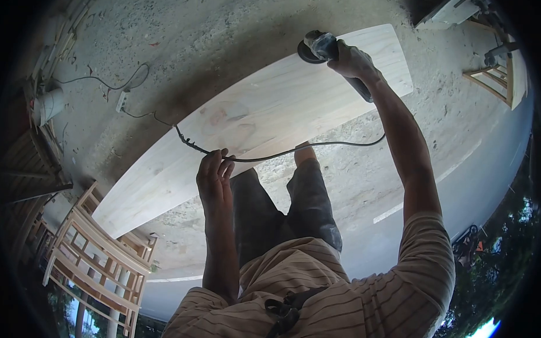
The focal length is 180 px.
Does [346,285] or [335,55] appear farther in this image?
[335,55]

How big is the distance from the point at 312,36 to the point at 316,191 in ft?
1.628

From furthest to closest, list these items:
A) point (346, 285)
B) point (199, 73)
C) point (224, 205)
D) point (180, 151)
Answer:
point (199, 73), point (180, 151), point (224, 205), point (346, 285)

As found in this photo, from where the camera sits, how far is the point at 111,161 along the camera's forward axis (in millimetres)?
1100

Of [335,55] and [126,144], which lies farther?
[126,144]

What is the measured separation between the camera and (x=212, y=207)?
1.142 ft

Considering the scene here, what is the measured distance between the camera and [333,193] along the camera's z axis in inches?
57.31

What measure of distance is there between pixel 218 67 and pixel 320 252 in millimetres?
997

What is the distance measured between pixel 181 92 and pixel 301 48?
0.778 m

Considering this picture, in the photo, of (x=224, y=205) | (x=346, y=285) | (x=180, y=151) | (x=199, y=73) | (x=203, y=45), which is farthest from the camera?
(x=199, y=73)

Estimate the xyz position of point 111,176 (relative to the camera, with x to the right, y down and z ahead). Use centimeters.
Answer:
(-153.2, 7.3, 121.2)

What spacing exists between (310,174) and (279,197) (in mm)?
804

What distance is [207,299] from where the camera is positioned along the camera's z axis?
270 mm

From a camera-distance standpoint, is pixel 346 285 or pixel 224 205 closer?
pixel 346 285

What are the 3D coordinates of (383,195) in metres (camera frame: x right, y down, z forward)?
(1.107, 0.259, 1.500)

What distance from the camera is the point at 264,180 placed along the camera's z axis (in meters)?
1.311

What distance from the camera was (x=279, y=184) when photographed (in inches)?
53.71

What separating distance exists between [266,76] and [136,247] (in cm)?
271.8

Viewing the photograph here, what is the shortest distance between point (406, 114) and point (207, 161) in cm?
42.7

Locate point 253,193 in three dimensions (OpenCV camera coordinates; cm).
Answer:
(-6.4, 9.2, 65.8)

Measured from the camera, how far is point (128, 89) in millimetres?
828

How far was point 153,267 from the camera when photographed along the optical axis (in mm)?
2266

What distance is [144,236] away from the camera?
1698 mm
